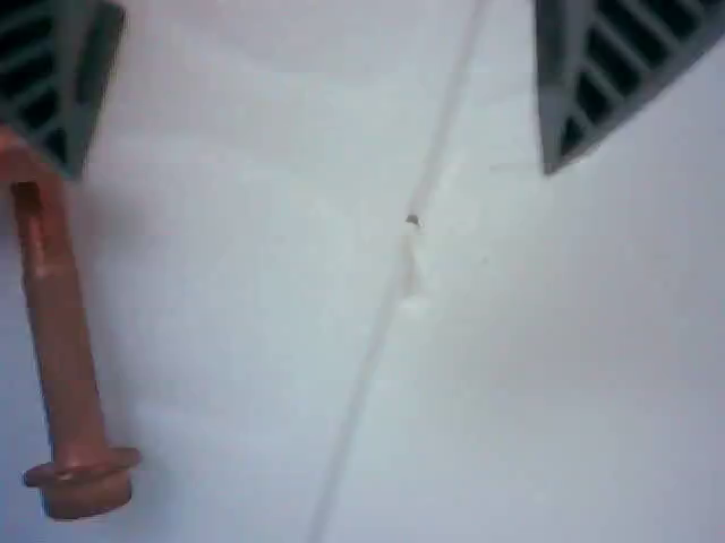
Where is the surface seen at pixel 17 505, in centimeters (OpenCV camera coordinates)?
(-12.9, 8.8, 19.1)

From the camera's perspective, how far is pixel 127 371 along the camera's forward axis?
0.207 metres

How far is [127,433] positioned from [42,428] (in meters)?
0.032

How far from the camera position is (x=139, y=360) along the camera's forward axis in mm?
208

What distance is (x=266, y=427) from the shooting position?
0.208 metres

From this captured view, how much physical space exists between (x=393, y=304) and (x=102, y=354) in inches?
4.79

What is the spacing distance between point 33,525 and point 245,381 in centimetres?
9.2

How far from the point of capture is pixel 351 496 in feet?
0.670

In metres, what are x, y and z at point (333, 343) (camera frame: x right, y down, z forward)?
(-0.012, 0.031, 0.219)

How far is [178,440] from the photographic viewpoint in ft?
0.665

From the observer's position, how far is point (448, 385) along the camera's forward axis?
0.723ft

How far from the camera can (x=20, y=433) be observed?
19.7cm

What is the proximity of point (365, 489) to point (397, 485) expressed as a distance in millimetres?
13

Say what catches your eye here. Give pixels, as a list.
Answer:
- bolt [57,328]

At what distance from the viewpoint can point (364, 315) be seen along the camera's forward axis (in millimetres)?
224
